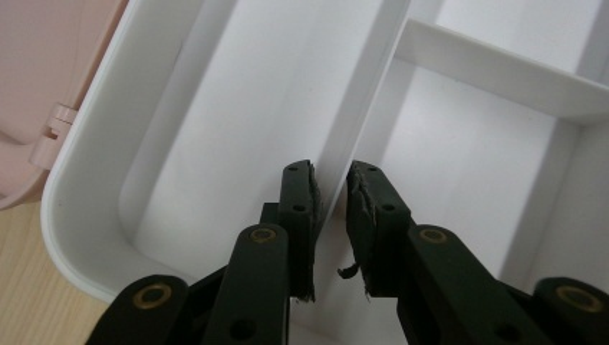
What distance is the spot at (x=132, y=258) from the camera at in centimetres? No need to be exact. Answer in JSON. Answer: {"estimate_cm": 9}
How far is it from the spot at (x=211, y=197) over to the spot at (x=132, y=258) in centimetres? No need to be exact. Answer in JSON. Answer: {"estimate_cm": 3}
In this image, is the spot at (x=53, y=268) over 50 centimetres away from the camera? Answer in JSON. Answer: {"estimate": false}
checking depth order, the spot at (x=71, y=134) or the spot at (x=211, y=197) nearer the camera? Answer in JSON. Answer: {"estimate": "spot at (x=71, y=134)"}
Distance from camera to the spot at (x=471, y=285): does it exceed 4 centimetres? Answer in JSON. Answer: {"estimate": true}
Quick one: depth of the spot at (x=329, y=236) in centimetres? No need to be exact. Answer in JSON. Answer: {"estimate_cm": 10}
